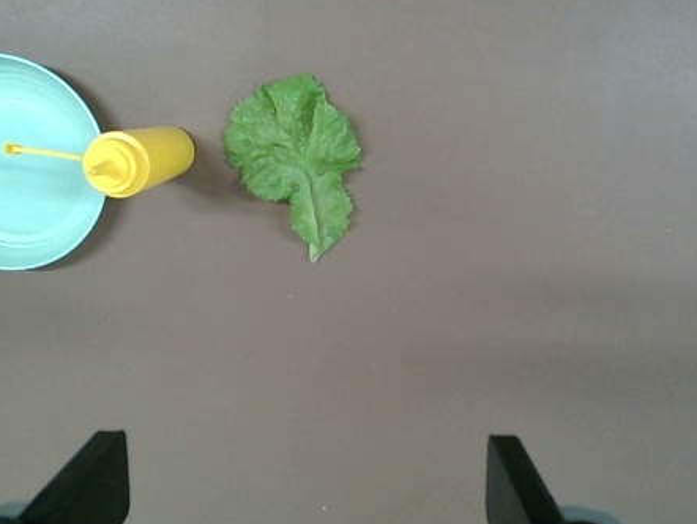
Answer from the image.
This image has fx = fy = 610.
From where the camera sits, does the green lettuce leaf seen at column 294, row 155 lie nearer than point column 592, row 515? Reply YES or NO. YES
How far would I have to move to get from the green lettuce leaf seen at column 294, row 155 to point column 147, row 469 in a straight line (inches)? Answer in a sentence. The straight-line distance between the green lettuce leaf seen at column 294, row 155 and point column 147, row 469 is 14.5 inches.
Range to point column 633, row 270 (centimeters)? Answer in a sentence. The distance from the camera to point column 633, row 270 is 58.7 centimeters.
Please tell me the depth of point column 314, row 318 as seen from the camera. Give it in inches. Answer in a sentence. Point column 314, row 318 lies at roughly 23.9 inches from the camera.
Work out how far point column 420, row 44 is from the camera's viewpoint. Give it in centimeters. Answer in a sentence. From the lens, point column 420, row 44 is about 54.1 centimeters away.
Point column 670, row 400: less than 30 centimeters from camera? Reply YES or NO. NO
